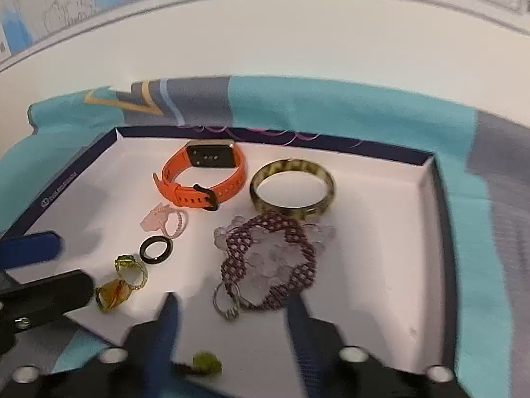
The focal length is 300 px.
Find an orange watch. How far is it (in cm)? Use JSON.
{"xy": [220, 152], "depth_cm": 23.6}
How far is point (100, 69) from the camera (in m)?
0.362
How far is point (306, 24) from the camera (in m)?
0.230
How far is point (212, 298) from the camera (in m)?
0.165
